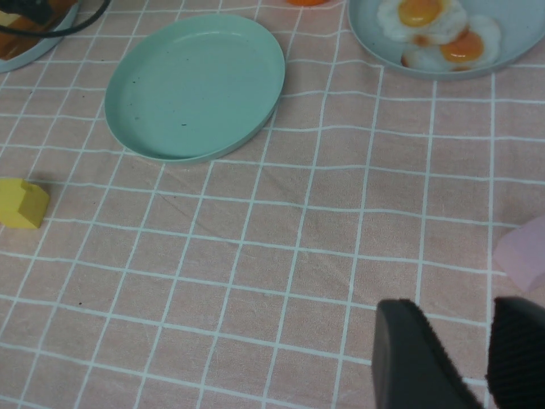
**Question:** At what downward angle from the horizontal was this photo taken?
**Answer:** 59°.

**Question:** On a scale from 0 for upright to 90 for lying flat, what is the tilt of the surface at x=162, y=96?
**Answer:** 90°.

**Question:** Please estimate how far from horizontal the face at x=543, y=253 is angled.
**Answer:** 0°.

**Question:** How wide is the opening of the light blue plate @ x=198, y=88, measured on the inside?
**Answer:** 17.8 cm.

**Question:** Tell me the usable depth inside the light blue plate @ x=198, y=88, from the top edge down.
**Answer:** 1.5 cm.

